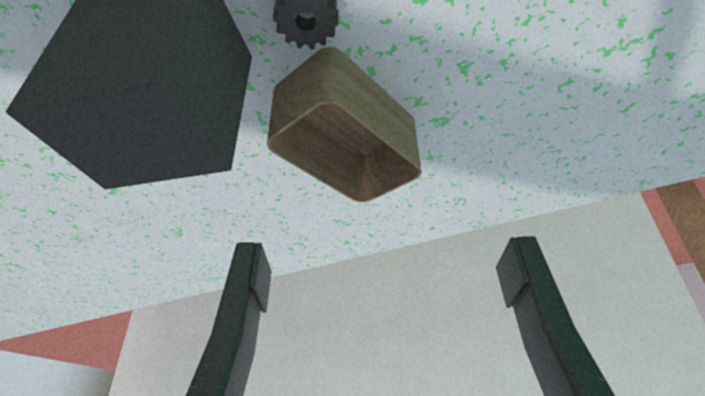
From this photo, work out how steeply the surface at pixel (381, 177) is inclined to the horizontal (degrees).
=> Around 90 deg.
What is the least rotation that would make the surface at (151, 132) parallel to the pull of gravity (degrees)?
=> Around 90 deg.
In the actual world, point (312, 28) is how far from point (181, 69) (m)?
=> Around 0.07m.
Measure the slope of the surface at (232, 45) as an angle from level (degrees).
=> Around 90 deg.
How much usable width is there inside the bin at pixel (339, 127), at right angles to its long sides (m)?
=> Around 0.04m.
